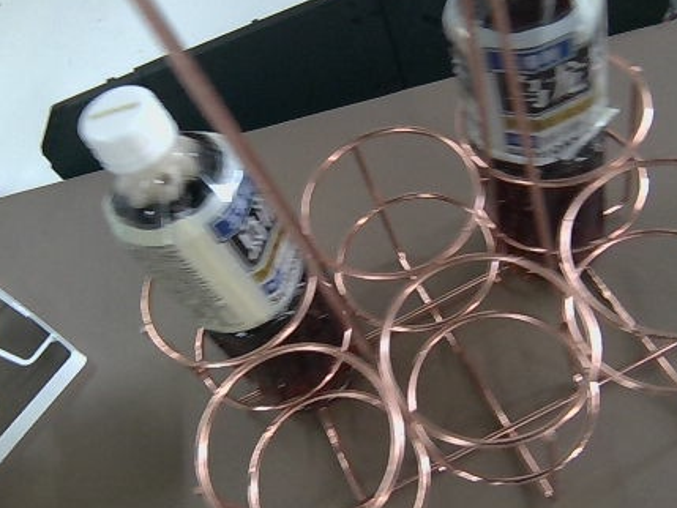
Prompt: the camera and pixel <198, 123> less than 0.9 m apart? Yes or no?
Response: yes

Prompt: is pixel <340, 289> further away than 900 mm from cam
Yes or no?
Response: no

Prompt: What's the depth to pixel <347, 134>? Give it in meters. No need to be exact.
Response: 0.54 m

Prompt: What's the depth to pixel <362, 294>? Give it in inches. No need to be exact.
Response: 18 in

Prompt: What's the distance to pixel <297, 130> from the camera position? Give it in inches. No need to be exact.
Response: 22 in

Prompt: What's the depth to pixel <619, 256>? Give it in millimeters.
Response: 423 mm

